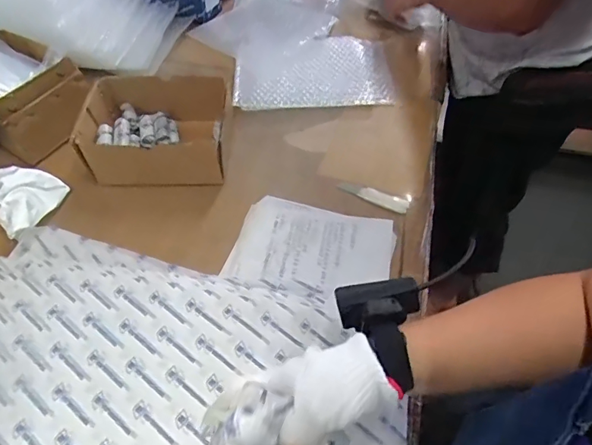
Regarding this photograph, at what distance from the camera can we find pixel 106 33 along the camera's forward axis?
85.3 centimetres

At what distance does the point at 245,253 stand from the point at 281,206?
0.093 meters

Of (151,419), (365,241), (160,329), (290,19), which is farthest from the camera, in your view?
(290,19)

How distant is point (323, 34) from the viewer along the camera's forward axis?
35.35 inches

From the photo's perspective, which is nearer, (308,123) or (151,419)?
(151,419)

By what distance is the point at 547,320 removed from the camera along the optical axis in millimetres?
337

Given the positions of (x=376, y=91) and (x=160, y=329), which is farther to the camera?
(x=376, y=91)

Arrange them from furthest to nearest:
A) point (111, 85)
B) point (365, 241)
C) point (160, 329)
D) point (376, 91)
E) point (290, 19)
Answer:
point (290, 19) > point (376, 91) > point (111, 85) > point (365, 241) > point (160, 329)

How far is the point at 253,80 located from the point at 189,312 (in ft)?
1.532

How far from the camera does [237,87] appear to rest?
80.7 cm

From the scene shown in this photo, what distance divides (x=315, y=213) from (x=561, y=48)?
44.7cm

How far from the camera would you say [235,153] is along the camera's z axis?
72.8cm

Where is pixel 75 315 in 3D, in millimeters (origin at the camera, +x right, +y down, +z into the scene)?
(-260, 110, 532)

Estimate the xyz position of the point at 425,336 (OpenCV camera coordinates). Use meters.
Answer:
(0.102, 0.089, 0.354)

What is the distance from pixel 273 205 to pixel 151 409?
0.313 metres

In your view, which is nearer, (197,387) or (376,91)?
(197,387)

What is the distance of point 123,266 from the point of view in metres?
0.588

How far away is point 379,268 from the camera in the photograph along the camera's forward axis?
619 mm

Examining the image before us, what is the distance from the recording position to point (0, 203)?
641mm

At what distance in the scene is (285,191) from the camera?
2.353 feet

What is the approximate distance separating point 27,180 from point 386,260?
534mm

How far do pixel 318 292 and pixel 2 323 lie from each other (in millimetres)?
375

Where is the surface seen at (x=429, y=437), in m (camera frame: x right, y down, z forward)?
(0.152, 0.244, 0.511)
